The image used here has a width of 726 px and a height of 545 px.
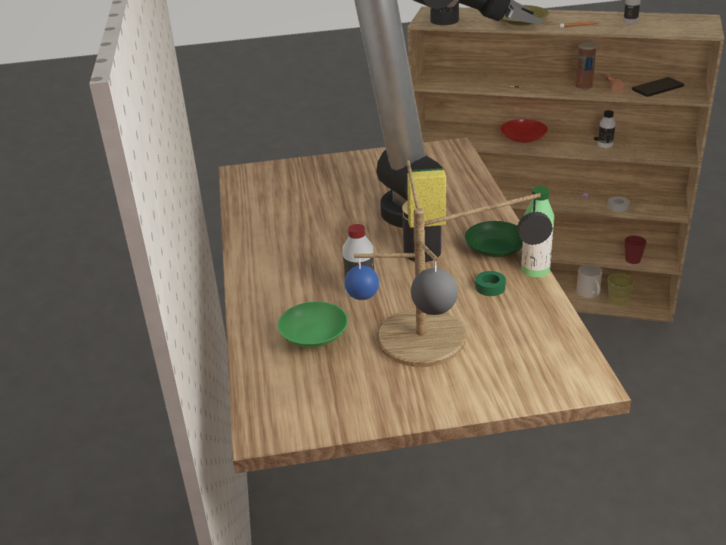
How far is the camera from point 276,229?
182.5 centimetres

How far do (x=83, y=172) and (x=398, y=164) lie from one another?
2834 millimetres

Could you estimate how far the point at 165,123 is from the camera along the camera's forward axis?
150.4 centimetres

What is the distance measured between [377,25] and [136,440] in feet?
5.282

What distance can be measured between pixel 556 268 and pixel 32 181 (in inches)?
98.20

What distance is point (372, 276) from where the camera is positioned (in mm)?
1399

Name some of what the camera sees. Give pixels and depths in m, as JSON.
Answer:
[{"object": "bowl", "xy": [312, 324], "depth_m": 1.537}]

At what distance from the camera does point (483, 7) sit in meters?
1.736

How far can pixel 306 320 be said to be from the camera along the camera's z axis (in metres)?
1.543

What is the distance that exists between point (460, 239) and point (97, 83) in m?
0.958

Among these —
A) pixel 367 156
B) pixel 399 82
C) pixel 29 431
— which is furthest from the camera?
pixel 29 431

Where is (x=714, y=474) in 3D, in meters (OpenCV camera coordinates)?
(0.973, 0.558, 2.415)

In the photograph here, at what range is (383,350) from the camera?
145.6 cm

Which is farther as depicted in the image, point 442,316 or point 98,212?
point 98,212

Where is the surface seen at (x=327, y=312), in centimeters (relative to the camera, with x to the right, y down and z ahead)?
(-6.2, 7.0, 154.4)

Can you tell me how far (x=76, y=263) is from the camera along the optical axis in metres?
3.511

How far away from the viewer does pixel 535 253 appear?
1.602m

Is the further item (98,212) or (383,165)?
(98,212)
